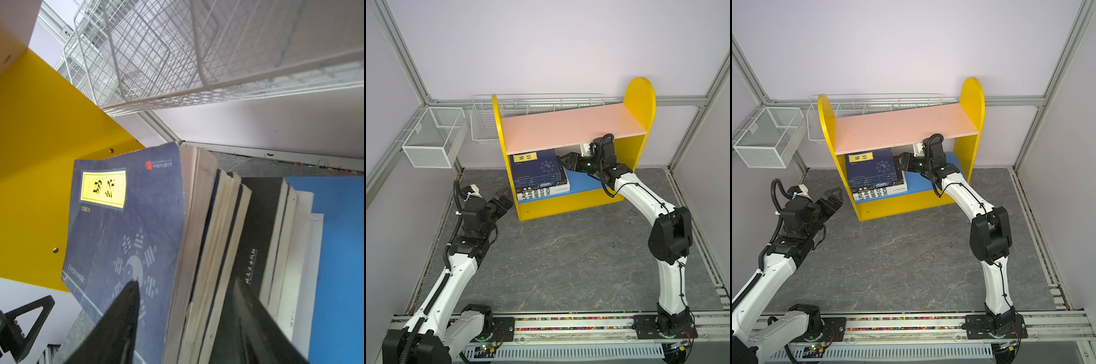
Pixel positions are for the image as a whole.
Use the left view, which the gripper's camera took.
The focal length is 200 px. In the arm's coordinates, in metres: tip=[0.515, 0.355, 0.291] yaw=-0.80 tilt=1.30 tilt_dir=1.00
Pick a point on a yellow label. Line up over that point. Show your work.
Yellow label: at (104, 189)
Where the gripper would land: (281, 329)
Error right in the image ≈ -0.083 m
Error up in the image ≈ 0.092 m
Image right, in the arm's axes = (cos(yaw), sin(yaw)) = (cos(-0.80), sin(-0.80)) = (0.697, -0.717)
Image up, in the arm's axes = (-sin(yaw), cos(yaw)) = (0.717, 0.697)
Move = error right · image right + error up · image up = -0.083 · (0.697, -0.717) + 0.092 · (0.717, 0.697) = (0.008, 0.124) m
New position = tip + move = (0.515, 0.355) + (0.008, 0.124) = (0.523, 0.479) m
Distance to move = √(0.008² + 0.124²) = 0.124 m
Lined up already (within 0.02 m)? 0.124 ≥ 0.02, so no
